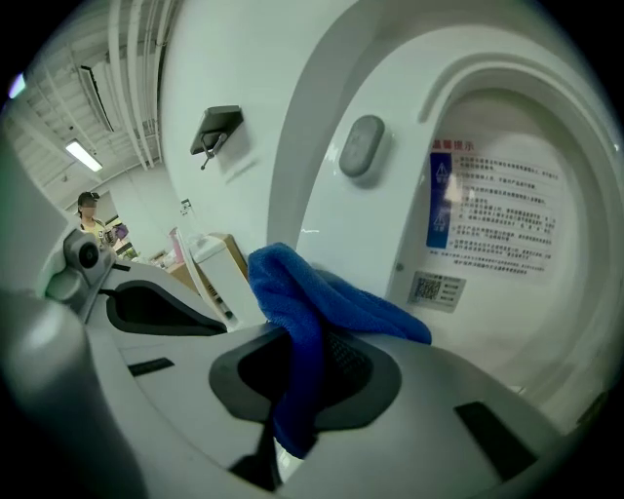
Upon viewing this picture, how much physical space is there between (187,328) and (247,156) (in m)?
0.467

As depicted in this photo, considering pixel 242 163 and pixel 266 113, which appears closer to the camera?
pixel 266 113

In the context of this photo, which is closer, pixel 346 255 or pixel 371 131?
pixel 371 131

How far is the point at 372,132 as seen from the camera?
6.5 cm

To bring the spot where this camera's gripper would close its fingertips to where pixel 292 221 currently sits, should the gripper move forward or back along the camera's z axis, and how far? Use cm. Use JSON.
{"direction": "forward", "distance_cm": 2.4}

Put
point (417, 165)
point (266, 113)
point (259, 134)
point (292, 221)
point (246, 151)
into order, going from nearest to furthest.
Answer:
point (417, 165)
point (292, 221)
point (266, 113)
point (259, 134)
point (246, 151)

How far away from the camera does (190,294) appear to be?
0.103 metres

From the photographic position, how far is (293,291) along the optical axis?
97 mm

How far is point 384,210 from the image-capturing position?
77mm

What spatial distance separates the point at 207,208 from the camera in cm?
100.5

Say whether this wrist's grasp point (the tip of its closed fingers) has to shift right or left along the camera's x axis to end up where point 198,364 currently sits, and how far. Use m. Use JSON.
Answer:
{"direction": "left", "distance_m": 0.032}

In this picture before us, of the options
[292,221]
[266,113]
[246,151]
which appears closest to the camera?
[292,221]

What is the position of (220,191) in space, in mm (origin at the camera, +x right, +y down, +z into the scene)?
(-450, -285, 650)

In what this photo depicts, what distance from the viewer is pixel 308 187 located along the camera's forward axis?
126mm

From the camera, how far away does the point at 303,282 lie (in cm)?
9.6

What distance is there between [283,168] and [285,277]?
8.3 cm

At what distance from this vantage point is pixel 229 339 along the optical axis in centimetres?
6.4

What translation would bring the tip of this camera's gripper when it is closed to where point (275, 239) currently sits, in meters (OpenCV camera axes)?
(-0.024, -0.061, 0.020)

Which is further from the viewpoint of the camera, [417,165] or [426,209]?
[426,209]

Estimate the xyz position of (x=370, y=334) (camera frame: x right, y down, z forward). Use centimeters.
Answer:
(3.5, 5.0, 7.5)

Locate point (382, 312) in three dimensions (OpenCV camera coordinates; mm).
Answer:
(48, 43, 88)

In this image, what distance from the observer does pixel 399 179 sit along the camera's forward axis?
0.226 feet

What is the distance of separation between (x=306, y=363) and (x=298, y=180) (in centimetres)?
13.8

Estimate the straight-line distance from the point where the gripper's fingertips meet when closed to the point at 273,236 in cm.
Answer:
7.0

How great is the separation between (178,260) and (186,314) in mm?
953

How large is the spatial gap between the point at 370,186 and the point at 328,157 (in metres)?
0.037

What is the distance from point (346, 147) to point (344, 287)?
8.9 centimetres
